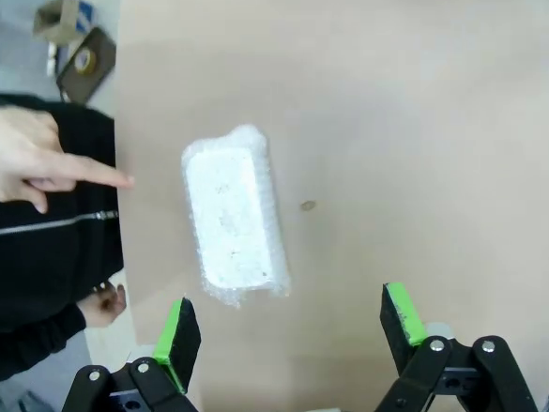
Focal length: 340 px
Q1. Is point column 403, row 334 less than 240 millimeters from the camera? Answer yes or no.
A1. yes

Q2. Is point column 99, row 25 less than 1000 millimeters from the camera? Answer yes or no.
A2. no

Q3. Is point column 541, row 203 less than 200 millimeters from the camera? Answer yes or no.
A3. no

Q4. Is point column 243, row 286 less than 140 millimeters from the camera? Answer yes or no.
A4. no

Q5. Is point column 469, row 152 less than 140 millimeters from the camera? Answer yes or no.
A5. no

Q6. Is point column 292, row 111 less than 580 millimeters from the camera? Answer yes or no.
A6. yes

